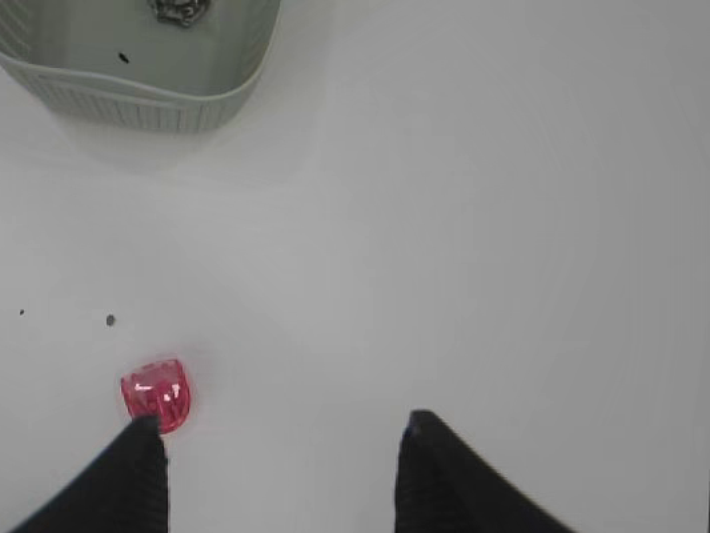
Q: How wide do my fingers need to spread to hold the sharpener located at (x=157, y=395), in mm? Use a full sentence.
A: The real-world width of the sharpener located at (x=157, y=395) is close to 37 mm.
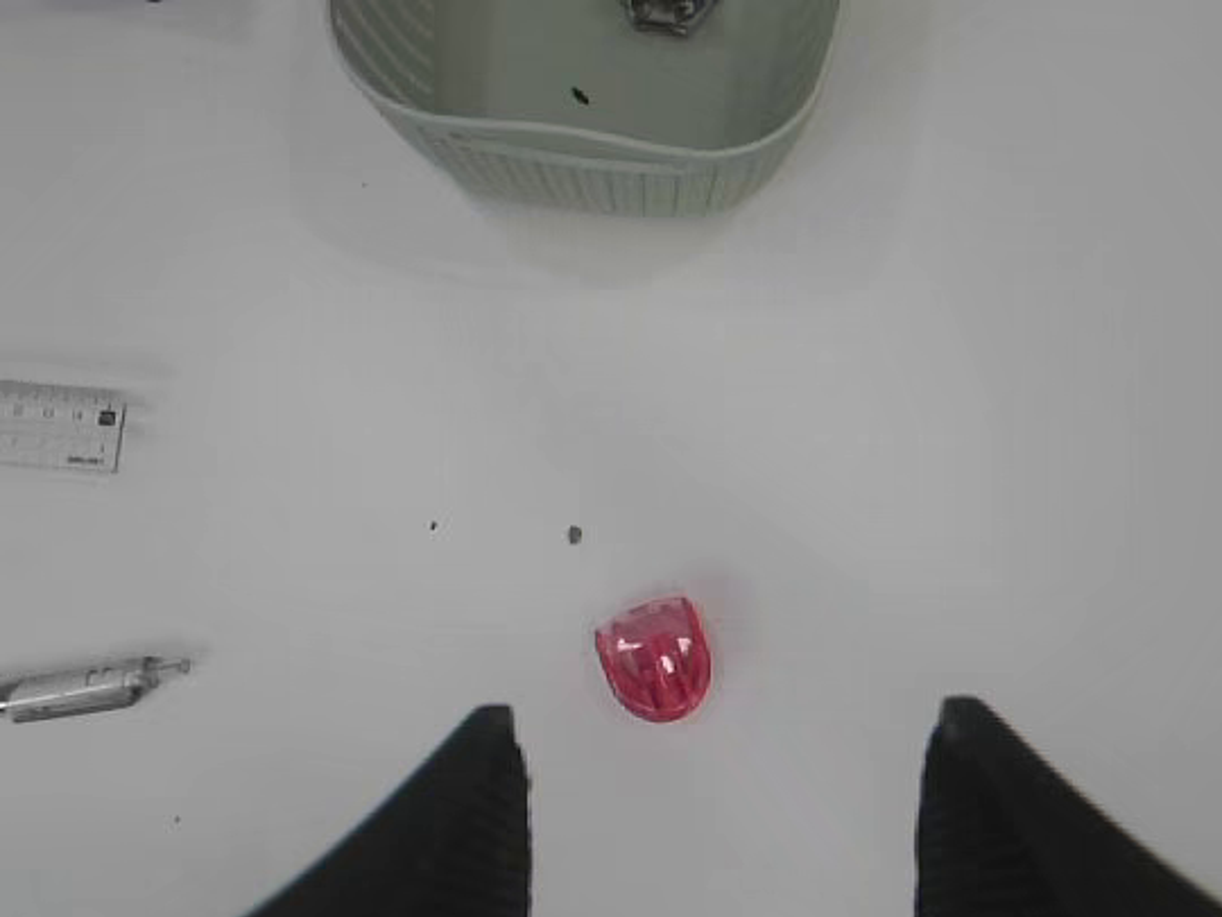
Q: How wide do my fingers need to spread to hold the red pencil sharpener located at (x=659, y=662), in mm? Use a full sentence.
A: The real-world width of the red pencil sharpener located at (x=659, y=662) is close to 37 mm.
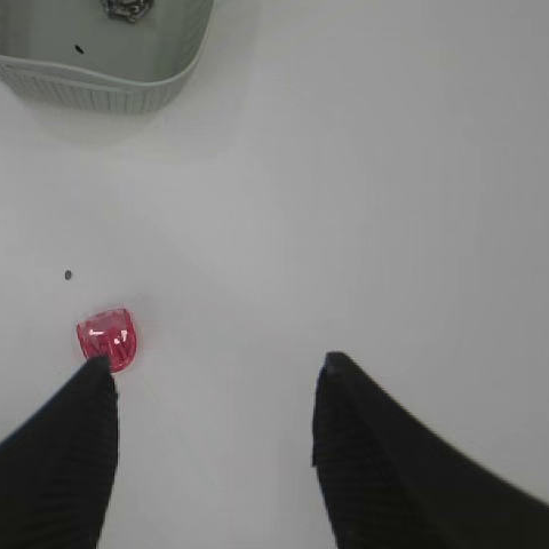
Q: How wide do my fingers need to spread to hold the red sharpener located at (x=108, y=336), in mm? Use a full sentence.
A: The real-world width of the red sharpener located at (x=108, y=336) is close to 36 mm.
